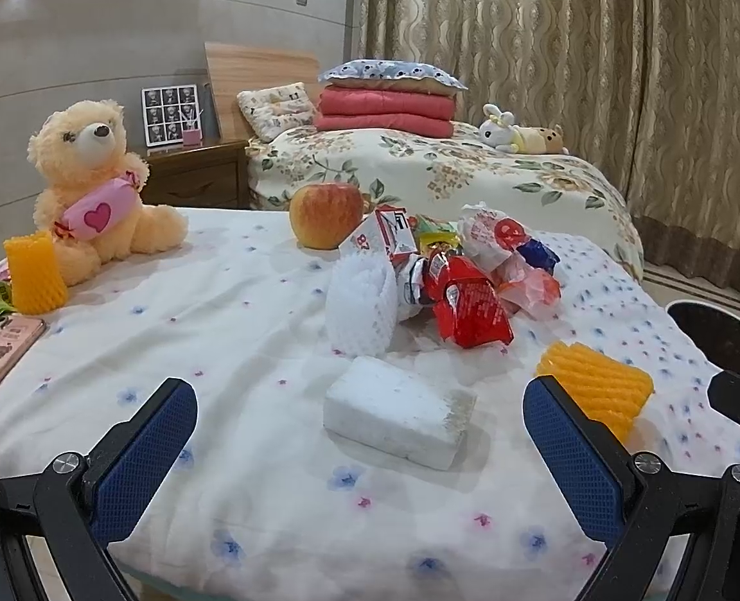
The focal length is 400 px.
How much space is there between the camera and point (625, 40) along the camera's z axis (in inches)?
55.91

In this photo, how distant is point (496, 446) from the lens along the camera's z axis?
0.708 feet

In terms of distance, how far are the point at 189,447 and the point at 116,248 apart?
309 millimetres

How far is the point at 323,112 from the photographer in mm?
1466

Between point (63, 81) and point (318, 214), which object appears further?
point (63, 81)

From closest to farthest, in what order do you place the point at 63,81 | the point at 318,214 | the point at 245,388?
the point at 245,388, the point at 318,214, the point at 63,81

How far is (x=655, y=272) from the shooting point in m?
1.711

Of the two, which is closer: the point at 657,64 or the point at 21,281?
the point at 21,281

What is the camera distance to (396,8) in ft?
6.402

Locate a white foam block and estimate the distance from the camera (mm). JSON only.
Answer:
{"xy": [399, 413], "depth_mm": 205}

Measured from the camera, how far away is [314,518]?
0.173 metres

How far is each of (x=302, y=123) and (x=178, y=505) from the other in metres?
1.770

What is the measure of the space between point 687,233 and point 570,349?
2181 mm

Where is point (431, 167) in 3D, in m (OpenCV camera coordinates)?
(0.191, -0.404, 1.152)

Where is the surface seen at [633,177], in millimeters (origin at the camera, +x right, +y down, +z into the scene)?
(1419, -621, 1706)

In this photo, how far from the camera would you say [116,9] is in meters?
0.977

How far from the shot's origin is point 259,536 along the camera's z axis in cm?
16.1

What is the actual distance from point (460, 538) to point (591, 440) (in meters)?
0.121
